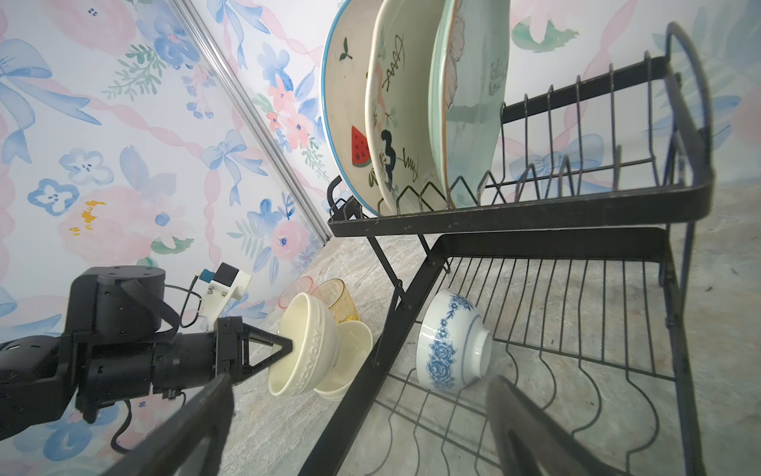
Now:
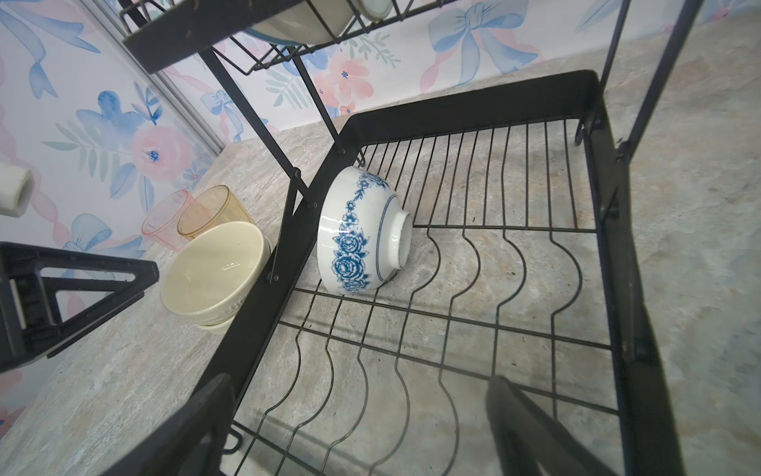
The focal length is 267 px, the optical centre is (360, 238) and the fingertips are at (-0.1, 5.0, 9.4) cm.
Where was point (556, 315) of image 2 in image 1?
[632, 455]
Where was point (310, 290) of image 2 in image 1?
[401, 378]
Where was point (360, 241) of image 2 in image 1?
[450, 351]
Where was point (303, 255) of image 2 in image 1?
[397, 347]
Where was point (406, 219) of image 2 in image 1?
[487, 336]
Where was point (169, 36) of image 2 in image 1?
[356, 229]
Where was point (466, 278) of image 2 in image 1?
[544, 397]
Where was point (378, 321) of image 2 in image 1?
[459, 420]
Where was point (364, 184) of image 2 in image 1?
[454, 307]
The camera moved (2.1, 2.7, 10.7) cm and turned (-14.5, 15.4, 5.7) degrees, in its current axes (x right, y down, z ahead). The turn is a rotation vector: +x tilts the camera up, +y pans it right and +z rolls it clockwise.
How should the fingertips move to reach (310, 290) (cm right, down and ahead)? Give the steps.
Same point in image 1: (401, 378)
Lens distortion: small
Corrected for the turn = (401, 378) rotated by (14.5, -15.4, -5.7) degrees = (337, 299)
Shift in x = 337 - 310 = 27 px
Pixels from centre = 337 - 360 = -23 px
Depth = (focal length · move right - pixels from centre · move ahead) / shift = (267 · 2.1 - (-23) · 10.7) / 27 = (560.7 - (-246.1)) / 27 = 806.8 / 27 = 29.9 cm
Right of the camera ≈ -5.5 cm
Down from the camera ≈ 5.5 cm
Offset = (right, down, depth) - fingertips = (-5.5, 5.5, 29.9) - (-0.1, 5.0, 9.4) = (-5.4, 0.5, 20.5) cm
Would closing now pinch that exact spot? no
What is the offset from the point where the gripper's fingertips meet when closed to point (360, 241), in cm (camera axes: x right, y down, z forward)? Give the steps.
Same point in image 1: (450, 351)
Lens distortion: small, but non-square pixels can throw off triangulation
Estimated depth ≈ 20.4 cm
Right of the camera = (x - centre x) · depth / focal length = (360 - 360) · 20.4 / 267 = 0.0 cm
Down from the camera = (y - centre y) · depth / focal length = (241 - 238) · 20.4 / 267 = 0.2 cm
Offset = (right, down, depth) - fingertips = (0.0, 0.2, 20.4) - (-0.1, 5.0, 9.4) = (0.1, -4.8, 11.0) cm
Would closing now pinch that exact spot? no
